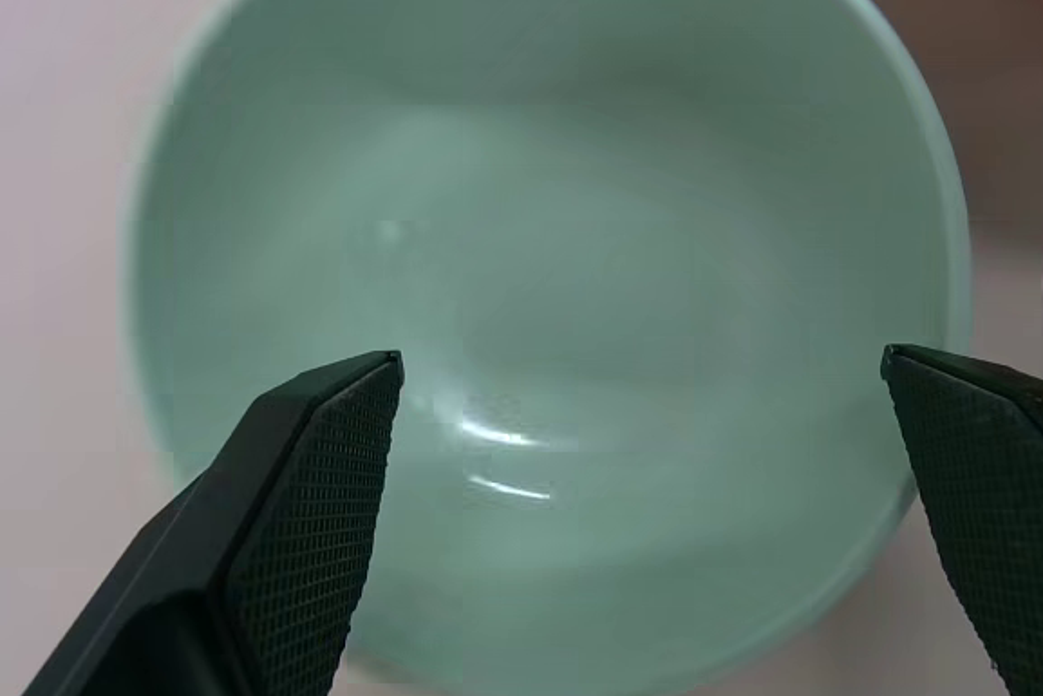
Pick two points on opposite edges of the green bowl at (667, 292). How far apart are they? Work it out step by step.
True span ≈ 15.0 cm
Opposite edges: (131, 292), (969, 292)
Apparent span = 969 - 131 = 838 px
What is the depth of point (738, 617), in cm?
11.4
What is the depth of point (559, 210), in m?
0.158
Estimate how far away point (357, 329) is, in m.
0.160
